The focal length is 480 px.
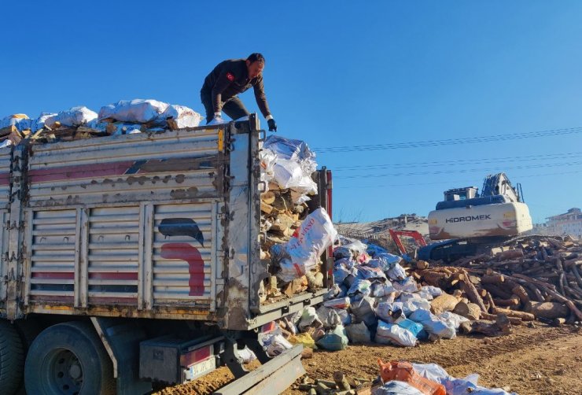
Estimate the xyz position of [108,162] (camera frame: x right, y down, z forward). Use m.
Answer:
(-1.68, -0.32, 4.39)

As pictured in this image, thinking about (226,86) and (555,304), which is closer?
(226,86)

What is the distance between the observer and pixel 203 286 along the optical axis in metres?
3.94

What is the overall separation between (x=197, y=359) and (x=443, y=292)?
7.82m

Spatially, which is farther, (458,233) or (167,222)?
(458,233)

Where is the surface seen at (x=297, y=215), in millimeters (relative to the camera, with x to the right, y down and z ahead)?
(78, 206, 5582)

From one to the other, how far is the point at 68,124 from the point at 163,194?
6.55ft

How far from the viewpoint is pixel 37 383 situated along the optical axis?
441cm

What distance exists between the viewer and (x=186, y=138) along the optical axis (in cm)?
416

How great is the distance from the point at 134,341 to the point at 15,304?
1.31 m

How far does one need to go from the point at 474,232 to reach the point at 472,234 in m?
0.11

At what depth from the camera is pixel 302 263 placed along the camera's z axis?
4414 millimetres

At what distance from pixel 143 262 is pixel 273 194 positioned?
1.43 meters

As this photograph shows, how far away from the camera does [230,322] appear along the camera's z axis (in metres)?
3.83

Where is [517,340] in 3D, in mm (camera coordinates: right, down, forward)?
(3933, 2474, 8297)

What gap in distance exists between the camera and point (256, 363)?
5656mm

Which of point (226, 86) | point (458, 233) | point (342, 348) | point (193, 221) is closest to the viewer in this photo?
point (193, 221)

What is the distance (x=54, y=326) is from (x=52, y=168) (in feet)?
4.89

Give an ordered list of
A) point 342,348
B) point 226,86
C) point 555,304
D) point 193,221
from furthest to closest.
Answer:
point 555,304
point 342,348
point 226,86
point 193,221

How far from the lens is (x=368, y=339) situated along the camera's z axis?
7875 mm

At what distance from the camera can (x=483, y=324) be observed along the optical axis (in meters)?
8.86

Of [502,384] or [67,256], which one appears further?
[502,384]

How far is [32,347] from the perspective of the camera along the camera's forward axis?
4.48 meters
